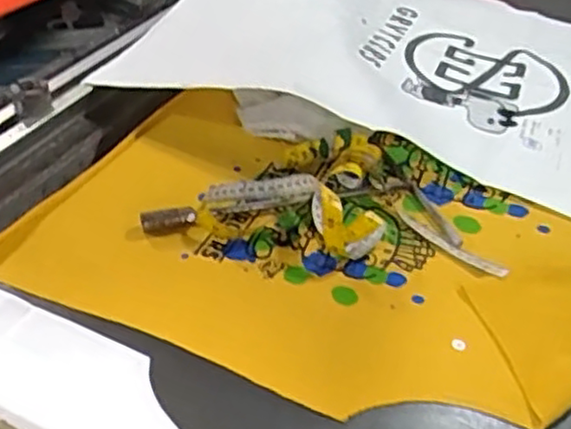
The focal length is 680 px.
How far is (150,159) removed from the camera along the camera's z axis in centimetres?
71.9

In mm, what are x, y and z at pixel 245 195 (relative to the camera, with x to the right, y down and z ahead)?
(-39, -19, 672)

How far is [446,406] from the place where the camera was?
50.7 cm

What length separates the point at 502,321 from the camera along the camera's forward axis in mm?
574

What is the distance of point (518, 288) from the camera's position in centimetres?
60.2

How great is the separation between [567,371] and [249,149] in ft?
1.257

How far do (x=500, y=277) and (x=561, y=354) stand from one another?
0.088 metres

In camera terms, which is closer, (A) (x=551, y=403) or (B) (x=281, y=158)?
(A) (x=551, y=403)

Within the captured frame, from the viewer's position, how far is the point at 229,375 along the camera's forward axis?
0.516m

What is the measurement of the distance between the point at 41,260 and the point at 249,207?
0.198 meters

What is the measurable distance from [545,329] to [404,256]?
13.4 centimetres

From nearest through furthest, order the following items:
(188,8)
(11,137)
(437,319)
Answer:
(437,319) < (11,137) < (188,8)

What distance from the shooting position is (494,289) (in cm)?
60.0

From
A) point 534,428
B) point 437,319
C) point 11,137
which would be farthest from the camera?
point 11,137

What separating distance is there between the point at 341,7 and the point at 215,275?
486 mm

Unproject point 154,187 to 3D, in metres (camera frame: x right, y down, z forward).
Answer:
(-0.132, -0.027, 0.687)

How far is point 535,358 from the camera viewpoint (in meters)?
0.544

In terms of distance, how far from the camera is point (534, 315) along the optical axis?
0.578 metres

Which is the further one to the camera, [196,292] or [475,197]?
[475,197]

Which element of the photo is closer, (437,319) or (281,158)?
(437,319)

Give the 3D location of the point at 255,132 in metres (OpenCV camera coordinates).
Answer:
(-0.034, -0.092, 0.770)

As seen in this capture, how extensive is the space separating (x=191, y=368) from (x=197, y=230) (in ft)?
0.494

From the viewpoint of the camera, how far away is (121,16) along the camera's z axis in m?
2.417
